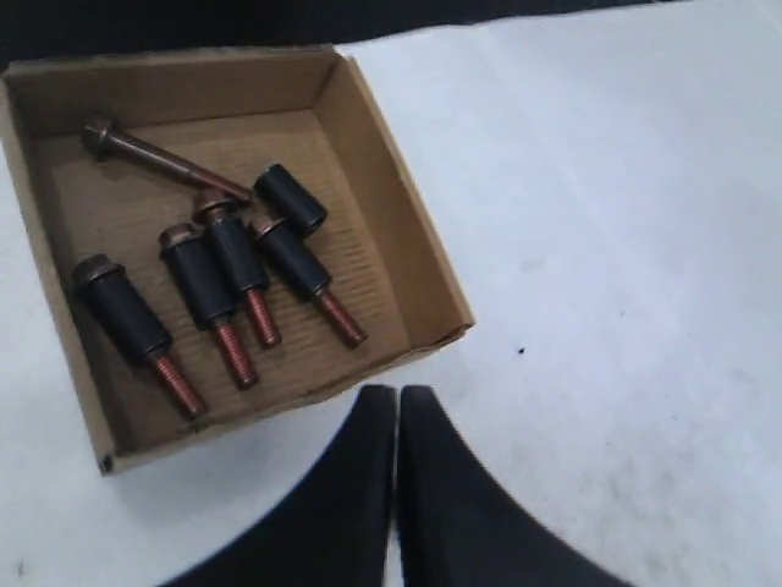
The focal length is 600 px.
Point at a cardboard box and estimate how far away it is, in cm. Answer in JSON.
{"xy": [235, 110], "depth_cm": 30.1}
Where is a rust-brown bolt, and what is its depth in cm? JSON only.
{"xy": [215, 208], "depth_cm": 26.1}
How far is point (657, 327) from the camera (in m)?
0.363
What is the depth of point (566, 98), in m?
0.422
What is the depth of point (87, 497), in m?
0.214
